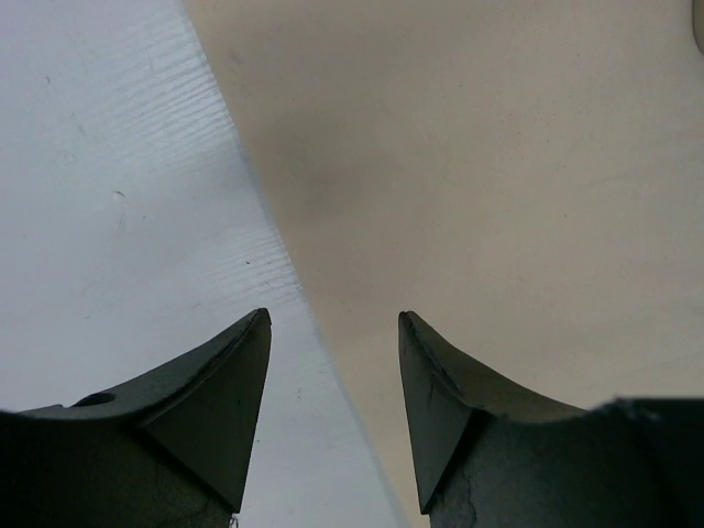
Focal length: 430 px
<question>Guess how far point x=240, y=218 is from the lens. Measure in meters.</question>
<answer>0.218 m</answer>
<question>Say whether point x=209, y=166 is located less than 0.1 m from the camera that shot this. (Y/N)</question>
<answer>N</answer>
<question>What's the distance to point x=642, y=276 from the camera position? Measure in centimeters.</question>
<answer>25.7 cm</answer>
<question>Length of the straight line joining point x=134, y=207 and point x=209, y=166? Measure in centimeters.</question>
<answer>4.3 cm</answer>
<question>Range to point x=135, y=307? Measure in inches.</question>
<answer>9.1 in</answer>
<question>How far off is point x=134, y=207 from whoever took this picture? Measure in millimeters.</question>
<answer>210 mm</answer>
